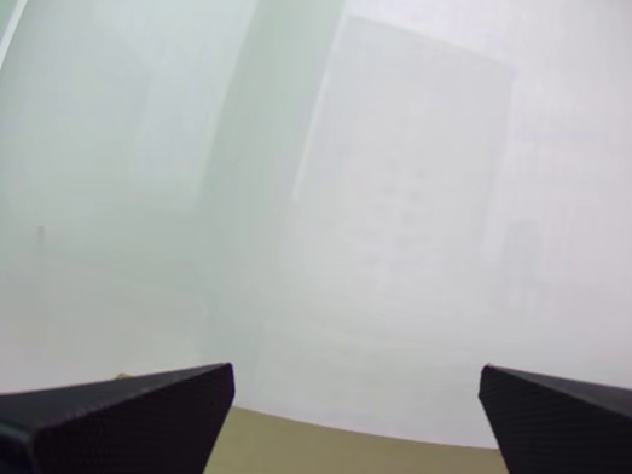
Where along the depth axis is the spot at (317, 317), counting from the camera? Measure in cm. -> approximately 57.2 cm
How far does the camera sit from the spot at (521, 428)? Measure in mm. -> approximately 78 mm
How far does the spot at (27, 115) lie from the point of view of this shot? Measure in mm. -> approximately 571 mm
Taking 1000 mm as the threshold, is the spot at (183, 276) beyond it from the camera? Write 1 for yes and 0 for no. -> 0
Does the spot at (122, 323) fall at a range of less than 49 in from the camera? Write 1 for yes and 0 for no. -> 1
